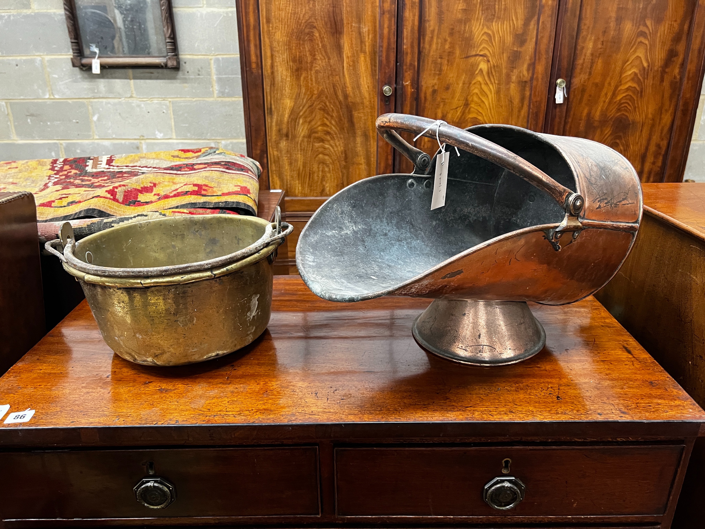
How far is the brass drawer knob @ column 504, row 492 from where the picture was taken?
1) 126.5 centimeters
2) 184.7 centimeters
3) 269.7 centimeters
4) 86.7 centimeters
4
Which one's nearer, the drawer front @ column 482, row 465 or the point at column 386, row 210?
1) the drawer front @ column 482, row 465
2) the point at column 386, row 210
1
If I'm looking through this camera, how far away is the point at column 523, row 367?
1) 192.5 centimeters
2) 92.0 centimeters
2
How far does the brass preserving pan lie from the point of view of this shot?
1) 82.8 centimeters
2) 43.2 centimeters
1
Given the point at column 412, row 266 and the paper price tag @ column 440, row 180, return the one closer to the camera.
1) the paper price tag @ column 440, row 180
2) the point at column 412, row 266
1
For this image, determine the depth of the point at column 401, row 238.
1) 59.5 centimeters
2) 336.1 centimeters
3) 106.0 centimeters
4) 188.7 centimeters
3
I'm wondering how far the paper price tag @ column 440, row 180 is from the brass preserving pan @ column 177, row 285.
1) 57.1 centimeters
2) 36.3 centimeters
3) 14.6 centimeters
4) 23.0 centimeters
2
